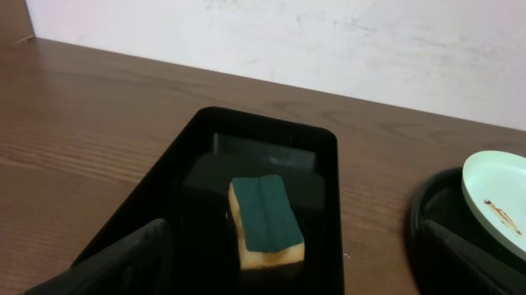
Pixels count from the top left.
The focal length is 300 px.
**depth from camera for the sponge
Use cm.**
approx. 25.7 cm

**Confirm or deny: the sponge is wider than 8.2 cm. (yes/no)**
no

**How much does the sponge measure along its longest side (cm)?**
approx. 8.8 cm

